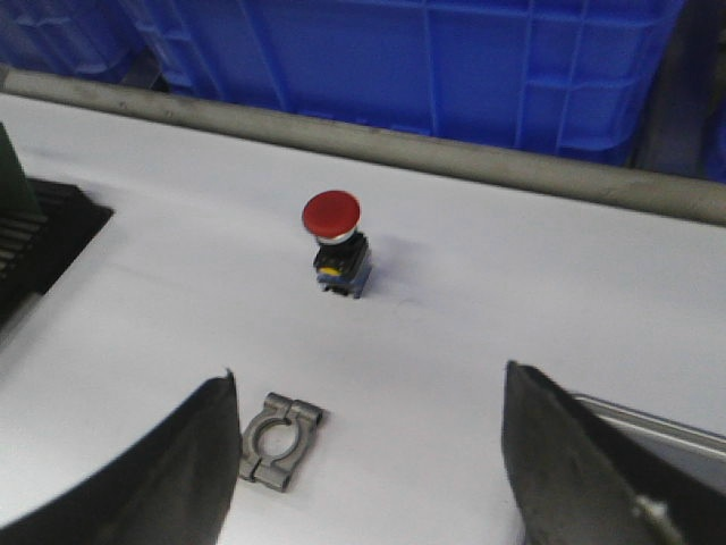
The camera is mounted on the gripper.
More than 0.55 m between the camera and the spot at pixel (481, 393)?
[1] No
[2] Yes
1
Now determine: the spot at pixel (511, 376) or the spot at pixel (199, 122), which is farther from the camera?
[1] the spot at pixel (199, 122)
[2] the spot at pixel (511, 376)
1
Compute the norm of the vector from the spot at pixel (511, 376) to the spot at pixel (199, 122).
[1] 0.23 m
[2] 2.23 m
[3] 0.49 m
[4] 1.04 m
3
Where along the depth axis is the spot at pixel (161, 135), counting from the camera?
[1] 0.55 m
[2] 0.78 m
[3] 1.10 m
1
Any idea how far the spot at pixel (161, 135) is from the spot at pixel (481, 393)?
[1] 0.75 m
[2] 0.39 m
2
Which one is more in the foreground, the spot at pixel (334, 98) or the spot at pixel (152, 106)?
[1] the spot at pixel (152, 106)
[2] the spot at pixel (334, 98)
2
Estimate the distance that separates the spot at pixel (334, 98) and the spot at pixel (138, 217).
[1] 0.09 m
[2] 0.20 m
2
